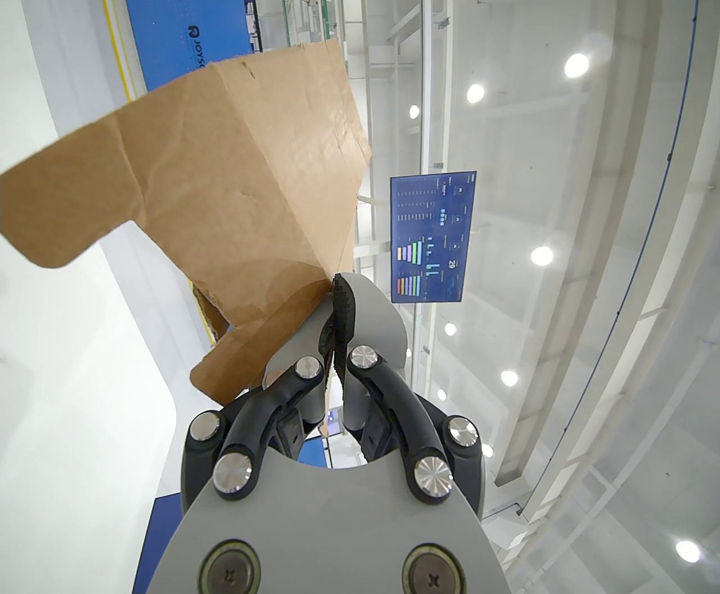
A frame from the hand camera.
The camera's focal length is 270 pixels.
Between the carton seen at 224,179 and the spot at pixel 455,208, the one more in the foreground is the carton seen at 224,179.
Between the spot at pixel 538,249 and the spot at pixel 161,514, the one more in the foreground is the spot at pixel 161,514.
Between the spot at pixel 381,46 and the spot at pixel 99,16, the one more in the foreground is the spot at pixel 99,16.
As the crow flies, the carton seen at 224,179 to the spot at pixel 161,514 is 0.6 meters.
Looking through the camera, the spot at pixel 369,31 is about 3.7 meters away.
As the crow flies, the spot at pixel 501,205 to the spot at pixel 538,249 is 0.8 meters.
